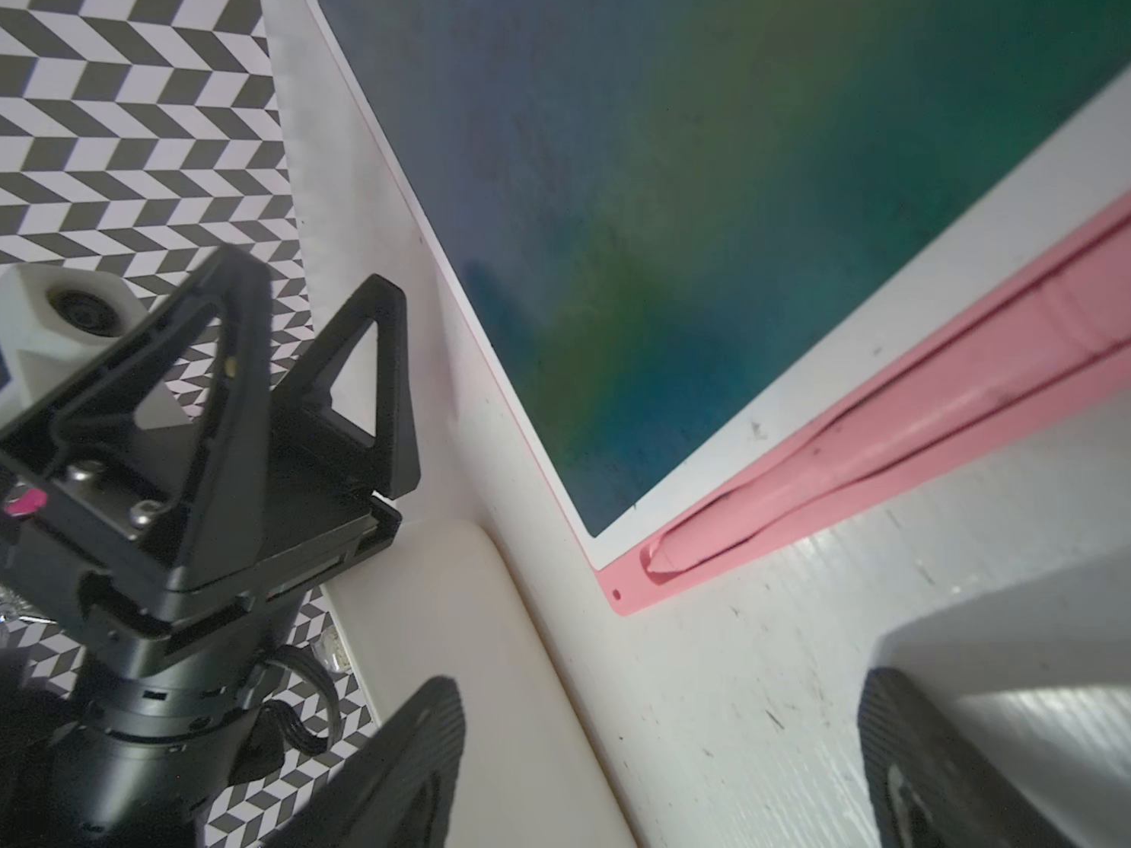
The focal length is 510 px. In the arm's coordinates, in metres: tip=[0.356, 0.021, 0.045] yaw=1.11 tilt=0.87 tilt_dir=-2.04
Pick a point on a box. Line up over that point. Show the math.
Box: at (495, 645)
Where the gripper would land: (733, 594)
Error right in the image: about -0.111 m
Error up in the image: about -0.110 m
Image right, in the arm's axes = (cos(yaw), sin(yaw)) = (cos(1.11), sin(1.11)) = (0.445, 0.896)
Image up, in the arm's axes = (-sin(yaw), cos(yaw)) = (-0.896, 0.445)
Move = error right * image right + error up * image up = -0.111 * (0.445, 0.896) + (-0.110) * (-0.896, 0.445) = (0.049, -0.148) m
New position = tip + move = (0.356, 0.021) + (0.049, -0.148) = (0.405, -0.127) m
Length of the move = sqrt(0.049^2 + (-0.148)^2) = 0.156 m
Already lined up (within 0.02 m)? 0.156 >= 0.02, so no
